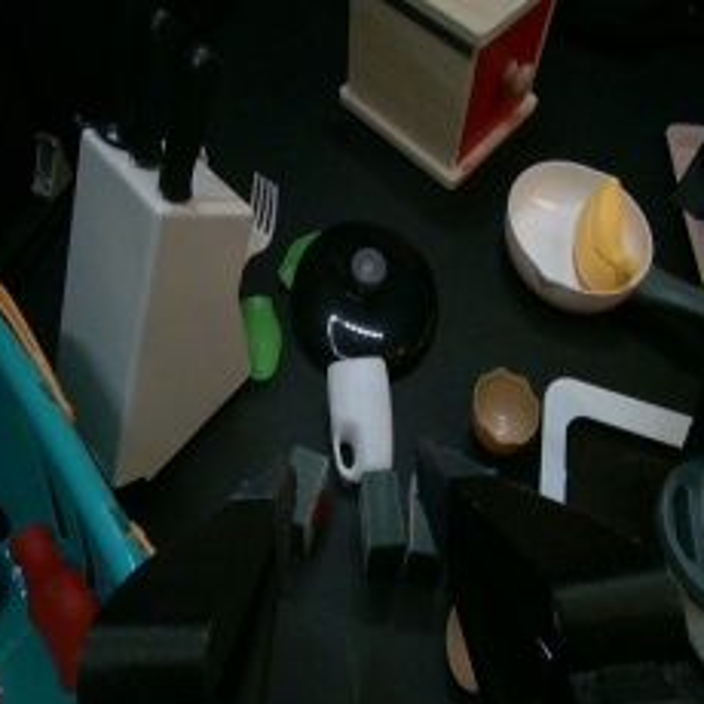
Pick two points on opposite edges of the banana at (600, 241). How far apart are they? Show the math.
True size ≈ 7.7 cm
Opposite edges: (591, 194), (610, 290)
Size in the image = sqrt((610 - 591)^2 + (290 - 194)^2) = 98 px
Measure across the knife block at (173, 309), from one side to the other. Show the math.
True size ≈ 9.8 cm
Opposite edges: (63, 308), (237, 311)
Size in the image = sqrt((237 - 63)^2 + (311 - 308)^2) = 174 px
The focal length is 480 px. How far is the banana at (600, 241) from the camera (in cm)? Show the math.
Distance from the camera = focal length * true size / size in the image = 480 * 7.7 / 98 = 37.7 cm
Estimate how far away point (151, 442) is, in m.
0.281
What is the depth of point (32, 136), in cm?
38.0
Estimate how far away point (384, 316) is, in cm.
34.6
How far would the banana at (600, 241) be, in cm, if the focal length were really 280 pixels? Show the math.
Distance from the camera = focal length * true size / size in the image = 280 * 7.7 / 98 = 22.0 cm
